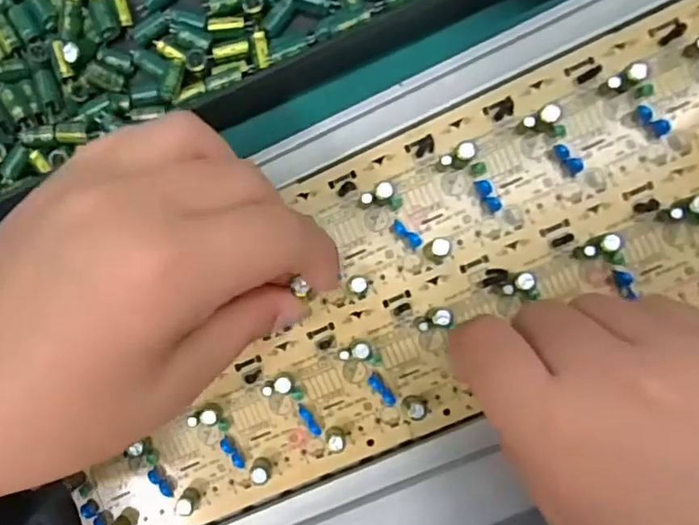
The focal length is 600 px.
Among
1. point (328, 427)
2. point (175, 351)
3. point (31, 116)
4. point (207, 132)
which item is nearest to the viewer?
point (175, 351)

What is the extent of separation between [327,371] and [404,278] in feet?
0.170

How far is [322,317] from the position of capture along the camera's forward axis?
0.257 meters

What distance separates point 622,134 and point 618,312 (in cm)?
9.9

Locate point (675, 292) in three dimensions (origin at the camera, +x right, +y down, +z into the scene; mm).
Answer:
(128, 15, 268)

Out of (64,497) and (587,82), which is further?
(587,82)

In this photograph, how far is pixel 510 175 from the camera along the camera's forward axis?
0.267 meters

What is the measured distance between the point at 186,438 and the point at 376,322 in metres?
0.098

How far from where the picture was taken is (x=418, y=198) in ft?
0.869

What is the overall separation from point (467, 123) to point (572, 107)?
0.137 feet

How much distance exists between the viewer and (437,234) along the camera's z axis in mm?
264

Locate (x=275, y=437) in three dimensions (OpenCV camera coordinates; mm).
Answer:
(-33, 77, 252)

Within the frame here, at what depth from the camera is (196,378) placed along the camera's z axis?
0.558 ft

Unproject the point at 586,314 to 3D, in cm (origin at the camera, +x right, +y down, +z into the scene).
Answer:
(7.2, 1.8, 20.3)

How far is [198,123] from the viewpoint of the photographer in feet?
0.590

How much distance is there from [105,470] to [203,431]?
0.049 meters

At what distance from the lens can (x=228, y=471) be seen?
249mm

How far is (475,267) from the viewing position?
0.264m

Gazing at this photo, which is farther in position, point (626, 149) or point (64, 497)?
point (626, 149)

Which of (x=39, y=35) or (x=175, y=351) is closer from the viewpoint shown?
(x=175, y=351)

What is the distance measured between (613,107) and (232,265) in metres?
0.190

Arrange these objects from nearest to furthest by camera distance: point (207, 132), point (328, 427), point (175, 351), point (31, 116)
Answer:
point (175, 351), point (207, 132), point (31, 116), point (328, 427)

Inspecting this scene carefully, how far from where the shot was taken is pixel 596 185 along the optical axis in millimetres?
269
